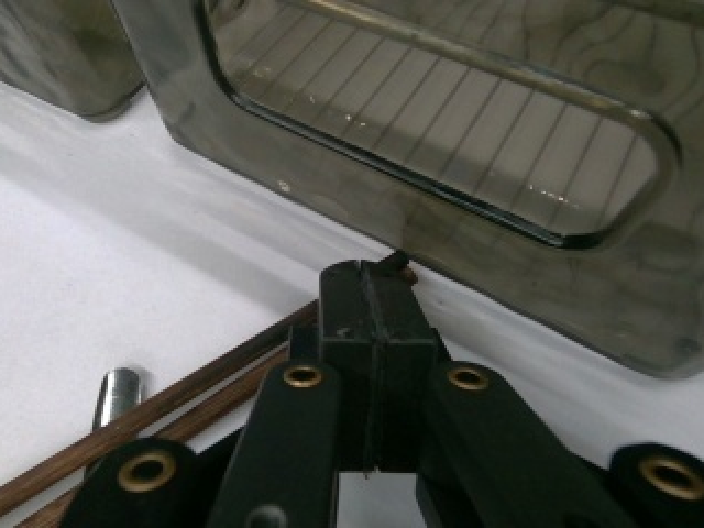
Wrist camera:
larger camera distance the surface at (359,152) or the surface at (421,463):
the surface at (359,152)
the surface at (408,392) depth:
7.4 centimeters
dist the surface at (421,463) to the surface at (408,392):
1.1 centimeters
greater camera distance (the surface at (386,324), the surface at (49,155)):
the surface at (49,155)
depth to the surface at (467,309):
11.7 centimeters
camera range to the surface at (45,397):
10.6 centimeters
